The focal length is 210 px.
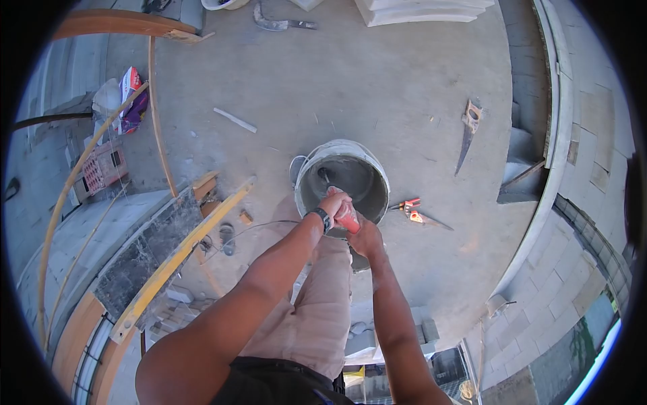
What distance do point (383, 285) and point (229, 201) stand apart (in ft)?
2.316

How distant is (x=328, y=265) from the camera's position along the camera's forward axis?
703mm

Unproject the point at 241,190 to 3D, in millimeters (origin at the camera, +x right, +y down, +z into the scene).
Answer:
(-373, -67, 896)

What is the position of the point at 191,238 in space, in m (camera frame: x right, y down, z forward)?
(-0.458, 0.112, 0.608)

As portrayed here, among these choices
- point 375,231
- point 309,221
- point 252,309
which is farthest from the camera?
point 375,231

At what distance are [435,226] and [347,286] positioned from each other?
79.0 cm

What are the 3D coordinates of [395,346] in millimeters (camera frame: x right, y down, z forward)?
(147, 287, 335)

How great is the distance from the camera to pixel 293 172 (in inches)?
38.47

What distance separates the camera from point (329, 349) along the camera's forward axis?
0.452 metres

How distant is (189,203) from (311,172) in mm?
539

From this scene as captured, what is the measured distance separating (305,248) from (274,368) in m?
0.292

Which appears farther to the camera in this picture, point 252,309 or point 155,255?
point 155,255

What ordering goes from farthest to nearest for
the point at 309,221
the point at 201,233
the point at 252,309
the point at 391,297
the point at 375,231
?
the point at 201,233 → the point at 375,231 → the point at 309,221 → the point at 391,297 → the point at 252,309

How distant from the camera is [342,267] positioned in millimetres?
697

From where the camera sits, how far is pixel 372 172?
2.788 feet

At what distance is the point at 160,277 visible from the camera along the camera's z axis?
0.486 m

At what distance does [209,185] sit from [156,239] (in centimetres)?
43.7

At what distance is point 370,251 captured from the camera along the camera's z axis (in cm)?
50.1

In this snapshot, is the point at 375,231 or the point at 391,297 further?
the point at 375,231

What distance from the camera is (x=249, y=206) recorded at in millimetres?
1129

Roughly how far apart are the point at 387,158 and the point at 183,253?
95.8 centimetres

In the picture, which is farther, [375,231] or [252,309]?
[375,231]

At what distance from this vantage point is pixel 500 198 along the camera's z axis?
3.269 ft
